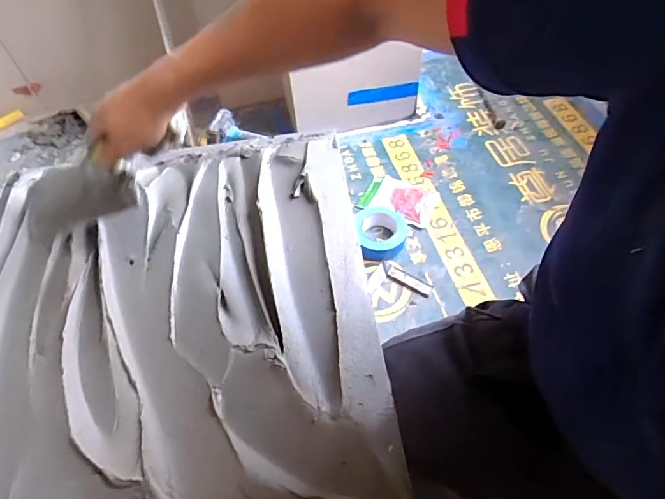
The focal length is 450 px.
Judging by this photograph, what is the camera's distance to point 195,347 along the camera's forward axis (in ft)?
1.684

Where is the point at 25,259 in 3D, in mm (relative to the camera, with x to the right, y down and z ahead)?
(-402, 13, 595)

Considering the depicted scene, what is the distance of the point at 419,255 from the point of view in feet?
3.364

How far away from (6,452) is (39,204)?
0.325 metres

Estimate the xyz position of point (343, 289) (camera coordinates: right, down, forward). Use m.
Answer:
(0.013, 0.049, 0.547)

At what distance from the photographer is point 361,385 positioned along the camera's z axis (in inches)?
18.80

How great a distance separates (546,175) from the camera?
1.169 m

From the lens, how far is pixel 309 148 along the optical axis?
69.5 cm

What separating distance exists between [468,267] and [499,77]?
2.402 feet

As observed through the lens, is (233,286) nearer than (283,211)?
Yes

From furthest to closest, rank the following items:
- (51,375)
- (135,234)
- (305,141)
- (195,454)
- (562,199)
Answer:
(562,199) → (305,141) → (135,234) → (51,375) → (195,454)

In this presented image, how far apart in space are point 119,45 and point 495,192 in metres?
1.110

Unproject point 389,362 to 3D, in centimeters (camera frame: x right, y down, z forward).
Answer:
(8.1, 16.0, 64.0)

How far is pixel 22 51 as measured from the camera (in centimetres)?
125.6

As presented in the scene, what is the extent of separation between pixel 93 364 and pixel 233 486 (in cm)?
21.1

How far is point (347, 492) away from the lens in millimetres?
417

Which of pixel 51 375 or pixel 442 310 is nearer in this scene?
pixel 51 375

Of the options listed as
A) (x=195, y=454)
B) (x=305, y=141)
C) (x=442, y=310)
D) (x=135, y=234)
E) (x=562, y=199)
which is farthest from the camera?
(x=562, y=199)

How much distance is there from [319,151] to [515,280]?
0.539 meters

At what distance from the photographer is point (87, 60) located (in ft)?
4.293

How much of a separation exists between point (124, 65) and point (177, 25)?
30.9 centimetres

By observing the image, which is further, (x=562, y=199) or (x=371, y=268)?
(x=562, y=199)

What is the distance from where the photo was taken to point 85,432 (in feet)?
1.489
